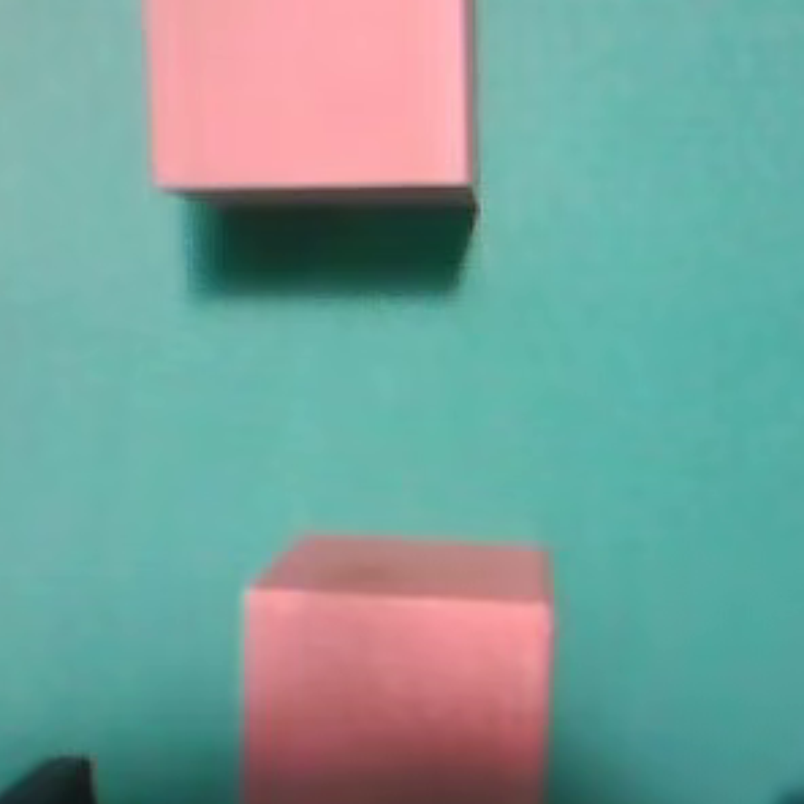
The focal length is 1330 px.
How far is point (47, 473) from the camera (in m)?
0.15
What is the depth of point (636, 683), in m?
0.15
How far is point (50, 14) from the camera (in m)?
0.14
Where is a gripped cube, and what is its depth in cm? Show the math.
Position in the image: (395, 767)
Endpoints: (244, 711), (548, 727)
Size in the image = sqrt((548 - 244)^2 + (727 - 711)^2) = 304 px
Real size ≈ 2.9 cm
Distance from the camera = focal length * real size / size in the image = 1330 * 2.9 / 304 = 12.7 cm
